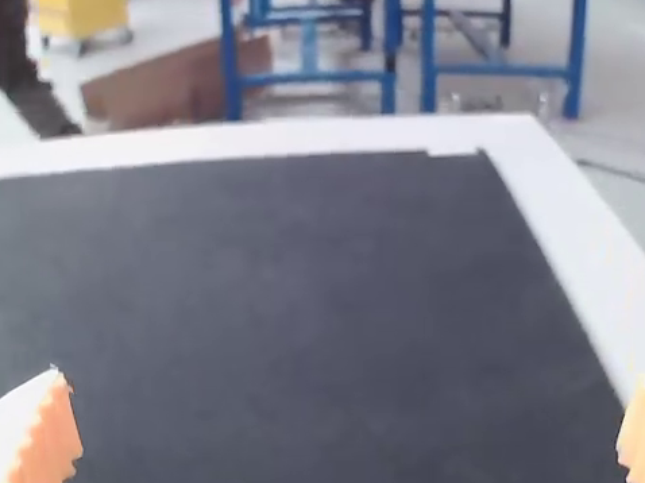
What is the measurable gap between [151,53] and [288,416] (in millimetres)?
4072

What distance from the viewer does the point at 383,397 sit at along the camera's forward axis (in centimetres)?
54.6

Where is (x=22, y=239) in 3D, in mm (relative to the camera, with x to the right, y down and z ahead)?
(-347, -6, 796)

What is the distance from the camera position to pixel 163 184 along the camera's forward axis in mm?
901

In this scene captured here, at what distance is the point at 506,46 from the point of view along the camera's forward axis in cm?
388.5

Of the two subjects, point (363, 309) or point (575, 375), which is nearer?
point (575, 375)

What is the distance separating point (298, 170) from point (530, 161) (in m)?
0.30

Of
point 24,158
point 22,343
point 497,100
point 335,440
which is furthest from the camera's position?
point 497,100

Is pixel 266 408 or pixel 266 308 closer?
pixel 266 408

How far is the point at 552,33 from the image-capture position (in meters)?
4.25

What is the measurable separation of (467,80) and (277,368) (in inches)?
123.59

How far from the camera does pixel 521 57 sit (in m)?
3.70

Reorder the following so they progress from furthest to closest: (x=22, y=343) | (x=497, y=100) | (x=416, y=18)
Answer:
(x=416, y=18)
(x=497, y=100)
(x=22, y=343)

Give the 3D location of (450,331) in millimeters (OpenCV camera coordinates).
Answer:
(106, 75, 614)

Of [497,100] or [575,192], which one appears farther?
[497,100]

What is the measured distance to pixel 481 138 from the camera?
996 millimetres

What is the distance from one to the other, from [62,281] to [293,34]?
375.3 cm

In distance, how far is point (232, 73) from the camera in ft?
9.76

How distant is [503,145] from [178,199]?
435 millimetres

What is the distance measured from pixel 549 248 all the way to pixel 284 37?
12.225 ft

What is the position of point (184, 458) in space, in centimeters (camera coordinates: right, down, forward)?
(-9.8, 15.1, 49.7)

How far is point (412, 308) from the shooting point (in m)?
0.65

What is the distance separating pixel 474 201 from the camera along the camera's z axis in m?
0.82
